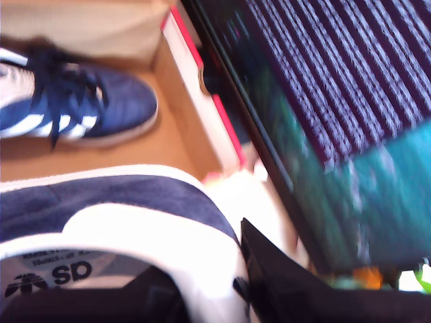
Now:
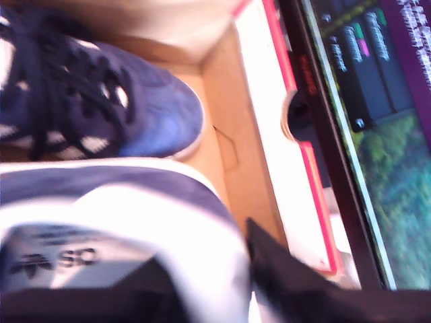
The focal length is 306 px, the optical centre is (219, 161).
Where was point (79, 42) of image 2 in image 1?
[67, 64]
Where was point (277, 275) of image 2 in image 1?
on the gripper
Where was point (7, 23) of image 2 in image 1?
[26, 61]
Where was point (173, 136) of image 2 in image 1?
[137, 112]
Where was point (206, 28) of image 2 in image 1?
[146, 40]
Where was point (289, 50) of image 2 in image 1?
[200, 44]
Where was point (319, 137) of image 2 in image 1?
[227, 94]
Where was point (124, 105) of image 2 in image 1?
[102, 96]
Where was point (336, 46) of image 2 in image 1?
[224, 35]
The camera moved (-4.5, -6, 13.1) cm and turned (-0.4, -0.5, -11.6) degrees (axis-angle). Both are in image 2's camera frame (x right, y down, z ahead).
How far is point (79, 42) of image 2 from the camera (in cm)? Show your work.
Same point in image 1: (67, 64)
Lens distortion: small
Without the rotation = (67, 64) rotated by (0.4, 0.5, 11.6) degrees = (93, 34)
Shift in x = 93 − 79 = 14 px
Pixels from centre = 93 − 219 = -126 px
Depth = (focal length × move right − pixels from centre × move ahead) / shift = (306 × (-4.5) − (-126) × 13.1) / 14 = (-1377 − (-1650.6)) / 14 = 273.6 / 14 = 19.5 cm
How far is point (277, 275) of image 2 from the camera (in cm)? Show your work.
Same point in image 1: it moves with the camera, so can't triangulate
Depth ≈ 8.4 cm
